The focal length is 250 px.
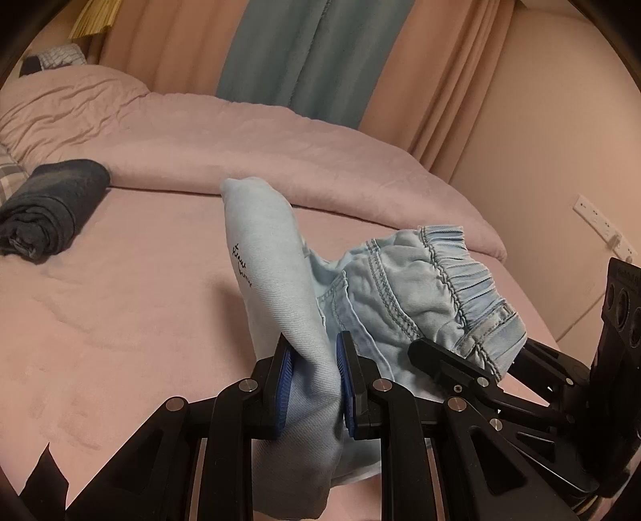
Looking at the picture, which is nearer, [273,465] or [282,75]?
[273,465]

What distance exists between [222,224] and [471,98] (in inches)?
57.57

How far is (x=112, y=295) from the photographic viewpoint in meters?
0.191

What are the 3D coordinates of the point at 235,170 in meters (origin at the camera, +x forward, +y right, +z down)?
(0.387, -0.147, -0.175)

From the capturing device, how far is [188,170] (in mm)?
355

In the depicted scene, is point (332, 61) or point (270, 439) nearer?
point (270, 439)

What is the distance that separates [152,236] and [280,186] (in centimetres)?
23.9

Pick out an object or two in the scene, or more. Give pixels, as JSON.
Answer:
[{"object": "elastic waistband", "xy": [461, 277]}, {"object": "wall", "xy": [561, 140]}]

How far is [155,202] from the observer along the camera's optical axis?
1.080 ft

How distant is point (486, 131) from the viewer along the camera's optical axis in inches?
38.79

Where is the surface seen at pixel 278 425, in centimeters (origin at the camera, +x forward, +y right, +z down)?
(6.5, -1.3, 4.7)

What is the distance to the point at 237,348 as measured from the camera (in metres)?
0.213

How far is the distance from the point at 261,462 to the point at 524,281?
1286mm

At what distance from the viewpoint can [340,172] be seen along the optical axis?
1.551 feet

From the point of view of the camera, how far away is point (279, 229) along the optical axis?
0.479ft

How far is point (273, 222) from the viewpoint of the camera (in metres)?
0.148

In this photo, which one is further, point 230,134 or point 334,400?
point 230,134

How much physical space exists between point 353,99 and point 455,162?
0.686 meters
